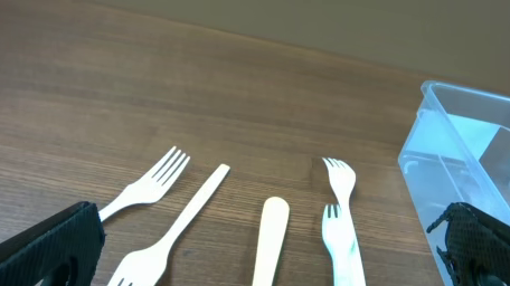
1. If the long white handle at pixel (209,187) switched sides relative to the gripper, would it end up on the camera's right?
yes
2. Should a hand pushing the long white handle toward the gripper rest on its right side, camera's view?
no
